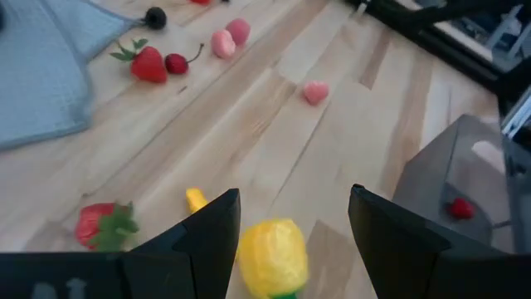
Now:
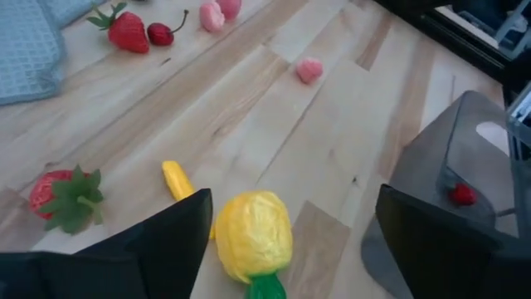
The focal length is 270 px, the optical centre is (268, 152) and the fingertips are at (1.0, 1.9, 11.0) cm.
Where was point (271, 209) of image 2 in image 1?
[290, 236]
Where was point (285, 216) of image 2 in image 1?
[301, 241]
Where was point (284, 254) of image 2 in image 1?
[301, 276]
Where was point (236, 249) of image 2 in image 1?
[260, 273]
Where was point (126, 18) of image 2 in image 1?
[147, 53]
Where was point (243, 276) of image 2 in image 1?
[267, 296]
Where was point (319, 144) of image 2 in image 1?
[327, 164]
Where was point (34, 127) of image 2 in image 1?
[70, 160]
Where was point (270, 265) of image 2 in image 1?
[290, 286]
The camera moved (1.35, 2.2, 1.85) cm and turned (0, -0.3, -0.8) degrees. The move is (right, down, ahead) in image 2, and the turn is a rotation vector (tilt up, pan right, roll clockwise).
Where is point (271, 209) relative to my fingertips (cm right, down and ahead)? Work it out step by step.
Match in image 1: (290, 236)
Lens distortion: small
Corrected for the turn = (290, 236) rotated by (0, 0.3, 0.8) degrees = (290, 236)
Disparity in y = 236 - 209 = 27 px
Pixels from centre = 236 - 152 = 84 px
Depth = (focal length × move down - pixels from centre × move ahead) / disparity = (270 × 2.2 - 84 × 1.85) / 27 = (594 - 155.4) / 27 = 438.6 / 27 = 16.2 cm
Right of the camera = (x - centre x) × depth / focal length = (271 - 268) × 16.2 / 270 = 0.2 cm
Down from the camera = (y - centre y) × depth / focal length = (209 - 152) × 16.2 / 270 = 3.4 cm
From the fingertips = (right, down, depth) - fingertips = (0.2, 3.4, 16.2) - (1.0, 1.9, 11.0) = (-0.8, 1.5, 5.2) cm
If I closed now, would that point be between the fingertips? no
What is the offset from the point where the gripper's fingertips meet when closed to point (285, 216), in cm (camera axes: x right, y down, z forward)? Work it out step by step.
Match in image 1: (301, 241)
Lens distortion: small
Corrected for the turn = (301, 241) rotated by (0, 0.3, 0.8) degrees = (301, 242)
Disparity in y = 242 - 216 = 26 px
Pixels from centre = 242 - 152 = 90 px
Depth = (focal length × move down - pixels from centre × move ahead) / disparity = (270 × 2.2 - 90 × 1.85) / 26 = (594 - 166.5) / 26 = 427.5 / 26 = 16.4 cm
Right of the camera = (x - centre x) × depth / focal length = (285 - 268) × 16.4 / 270 = 1.0 cm
Down from the camera = (y - centre y) × depth / focal length = (216 - 152) × 16.4 / 270 = 3.9 cm
From the fingertips = (right, down, depth) - fingertips = (1.0, 3.9, 16.4) - (1.0, 1.9, 11.0) = (0.0, 2.0, 5.4) cm
If I closed now, would that point be between the fingertips? no
